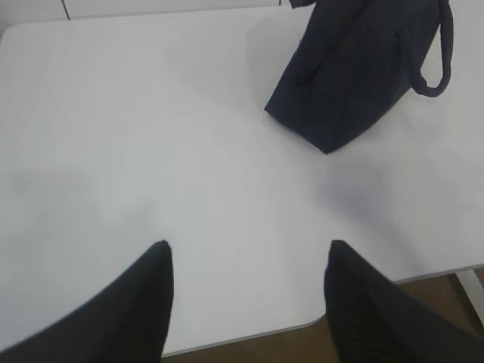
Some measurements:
how far forward along the gripper's pointing direction is the handle at <407, 54> relative to the finger tips
Give it in cm. Spell it out.

thirty-four centimetres

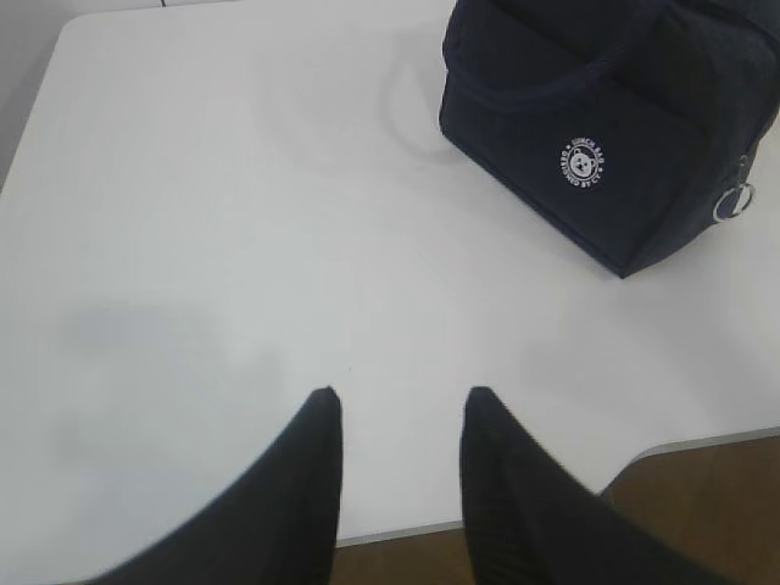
how far forward along the gripper's pointing direction is the logo at <580, 157> relative to the finger tips
Give it in cm. Spell it out.

thirty-two centimetres

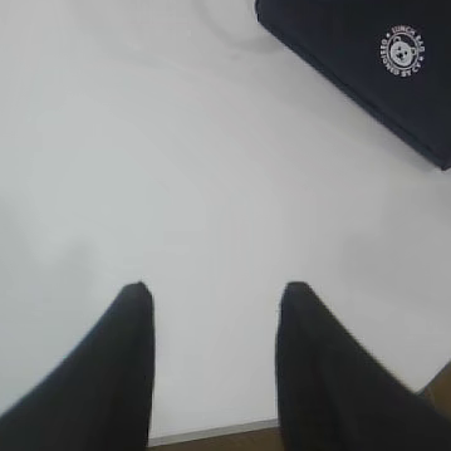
how far forward along the gripper's pointing direction is the bag at <445, 1> relative to the finger tips
Give it in cm. Spell it out.

twenty-eight centimetres

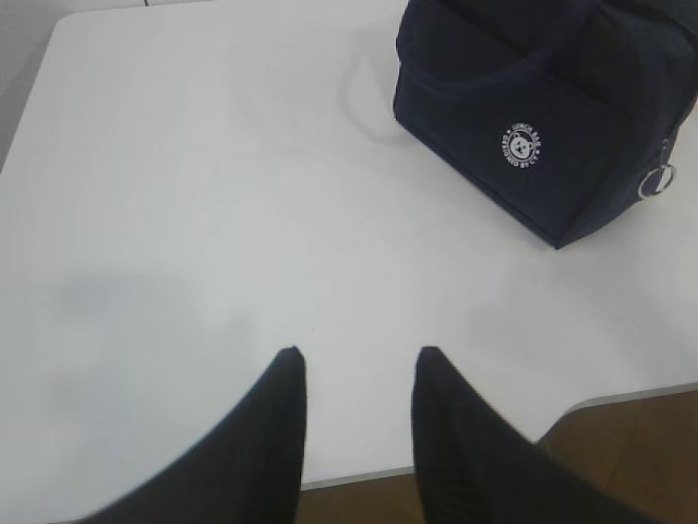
how far forward along the gripper's pointing direction is the logo relative to the finger tips
Give it in cm. Spell it out.

thirty-two centimetres

